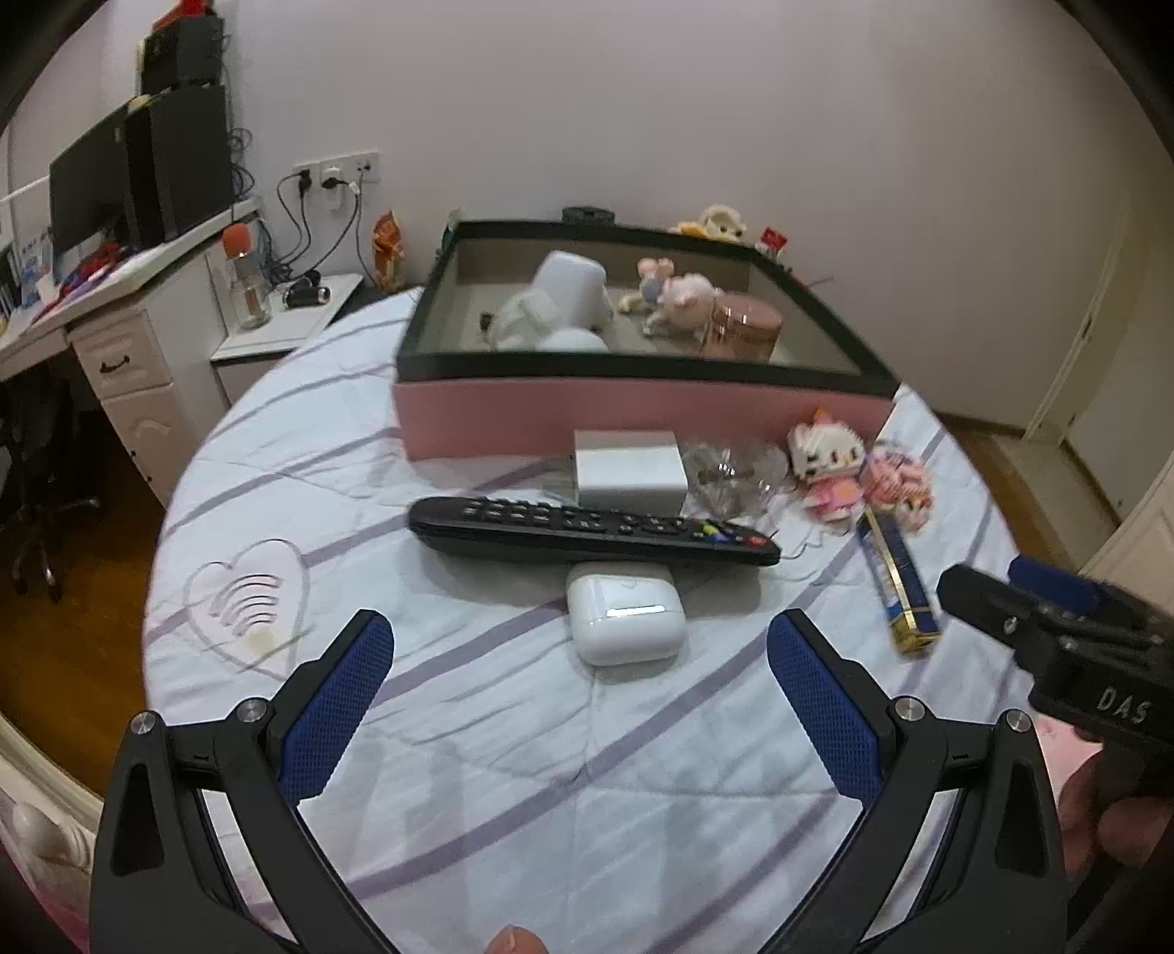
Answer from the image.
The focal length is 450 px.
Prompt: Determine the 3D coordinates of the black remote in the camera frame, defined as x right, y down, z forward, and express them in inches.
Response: 0.2, 0.7, 6.4

